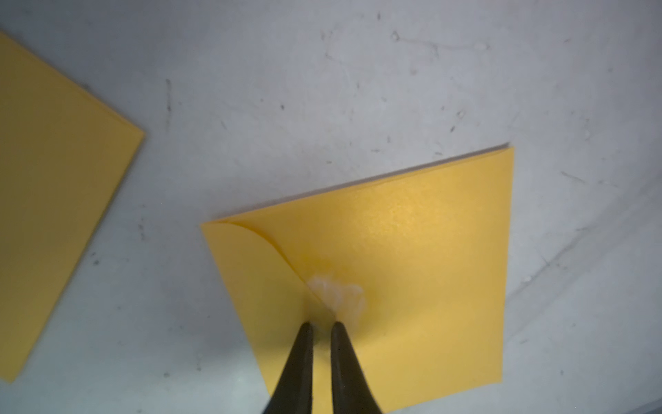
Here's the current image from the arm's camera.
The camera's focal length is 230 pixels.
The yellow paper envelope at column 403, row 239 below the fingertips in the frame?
no

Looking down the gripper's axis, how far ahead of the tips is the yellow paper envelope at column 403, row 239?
1.0cm

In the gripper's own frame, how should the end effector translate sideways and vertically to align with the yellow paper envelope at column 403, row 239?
right by 2.9cm / up by 3.7cm

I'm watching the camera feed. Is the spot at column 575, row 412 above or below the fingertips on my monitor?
below

